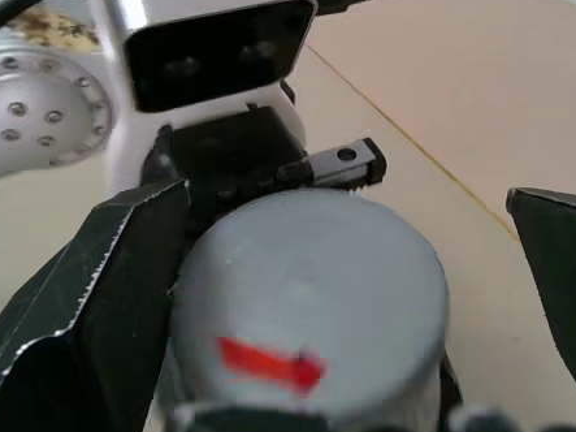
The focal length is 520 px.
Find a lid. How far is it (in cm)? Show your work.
Position in the image: (308, 288)
Opposite edges: (173, 297), (447, 327)
Span in pixels = √((447 - 173)² + (327 - 297)²) = 276 px
Real span ≈ 4.6 cm
Distance from the camera = focal length · real span / span in pixels = 520 · 4.6 / 276 = 8.7 cm
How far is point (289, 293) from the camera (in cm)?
8.5
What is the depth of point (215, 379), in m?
0.076
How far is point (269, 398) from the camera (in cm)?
7.2
